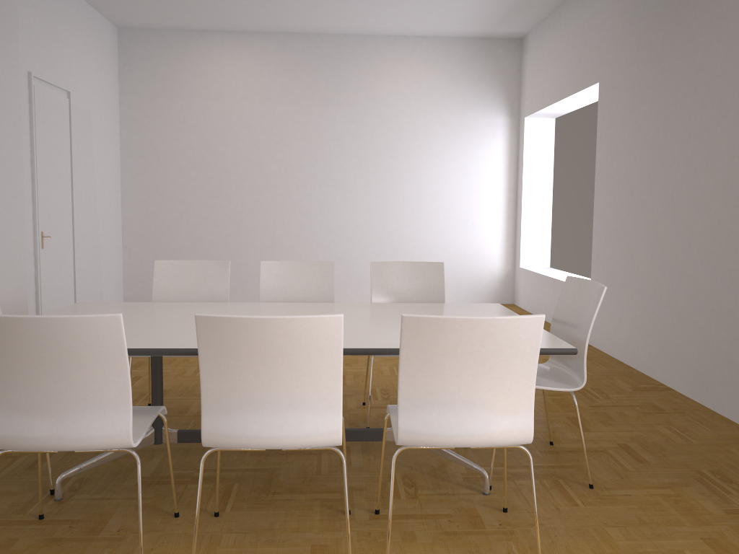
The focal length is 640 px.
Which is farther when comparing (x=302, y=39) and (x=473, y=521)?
(x=302, y=39)

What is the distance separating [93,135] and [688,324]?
6367 mm

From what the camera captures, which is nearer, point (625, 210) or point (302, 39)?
point (625, 210)

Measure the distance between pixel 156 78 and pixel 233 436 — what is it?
7076mm

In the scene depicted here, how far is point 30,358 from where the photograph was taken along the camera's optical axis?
2033 mm

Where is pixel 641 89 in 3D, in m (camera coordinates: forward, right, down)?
(5.08, 2.16, -1.38)

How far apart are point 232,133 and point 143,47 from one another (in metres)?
1.52

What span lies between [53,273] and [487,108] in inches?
218

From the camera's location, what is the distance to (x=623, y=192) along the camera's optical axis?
540cm

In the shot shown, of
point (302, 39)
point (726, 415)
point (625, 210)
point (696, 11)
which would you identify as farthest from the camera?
point (302, 39)

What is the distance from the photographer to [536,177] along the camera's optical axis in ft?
27.2

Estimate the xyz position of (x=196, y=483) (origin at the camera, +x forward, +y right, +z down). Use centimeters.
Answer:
(293, -79, 101)

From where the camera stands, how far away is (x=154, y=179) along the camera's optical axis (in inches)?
325

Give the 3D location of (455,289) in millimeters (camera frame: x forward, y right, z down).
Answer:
(8603, 1160, 350)

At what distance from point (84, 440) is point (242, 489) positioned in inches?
38.0

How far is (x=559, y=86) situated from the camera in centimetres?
695

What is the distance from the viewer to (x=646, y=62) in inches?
197

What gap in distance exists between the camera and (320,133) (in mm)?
8321

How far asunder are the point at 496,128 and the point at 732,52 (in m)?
4.58

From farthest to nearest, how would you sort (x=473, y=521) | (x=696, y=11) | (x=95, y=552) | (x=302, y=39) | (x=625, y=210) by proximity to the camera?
1. (x=302, y=39)
2. (x=625, y=210)
3. (x=696, y=11)
4. (x=473, y=521)
5. (x=95, y=552)

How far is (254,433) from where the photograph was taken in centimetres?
212

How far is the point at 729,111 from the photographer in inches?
156

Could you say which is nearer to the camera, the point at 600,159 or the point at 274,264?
the point at 274,264
